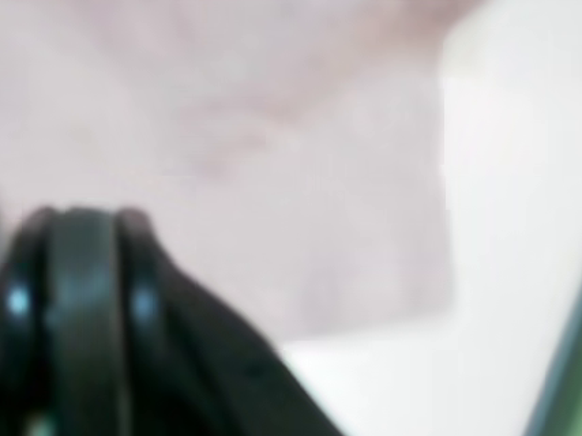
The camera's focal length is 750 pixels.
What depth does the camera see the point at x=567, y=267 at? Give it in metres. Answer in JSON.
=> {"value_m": 0.252}
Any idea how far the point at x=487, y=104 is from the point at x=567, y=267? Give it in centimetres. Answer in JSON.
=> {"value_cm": 6.0}
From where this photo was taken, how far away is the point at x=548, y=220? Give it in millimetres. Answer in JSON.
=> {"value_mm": 245}
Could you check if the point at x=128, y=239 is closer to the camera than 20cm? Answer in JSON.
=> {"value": true}
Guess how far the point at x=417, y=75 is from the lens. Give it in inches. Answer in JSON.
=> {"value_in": 8.5}
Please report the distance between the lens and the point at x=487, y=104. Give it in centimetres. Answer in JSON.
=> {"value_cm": 22.9}
